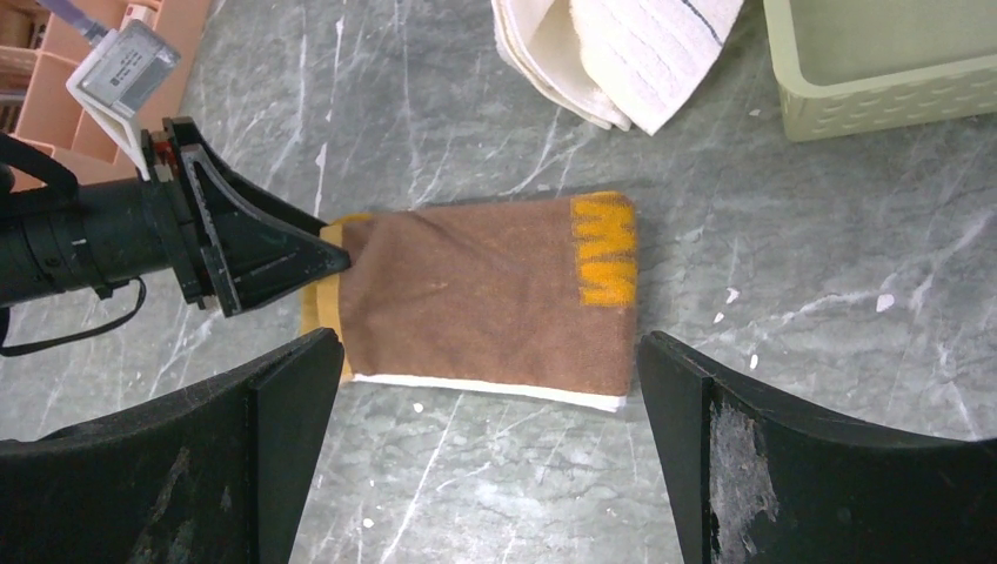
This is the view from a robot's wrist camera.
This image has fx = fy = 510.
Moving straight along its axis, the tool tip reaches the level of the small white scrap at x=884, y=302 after 90 millimeters.
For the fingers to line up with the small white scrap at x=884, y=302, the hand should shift 214 millimeters to the right.
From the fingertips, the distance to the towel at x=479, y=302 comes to 194 millimeters.
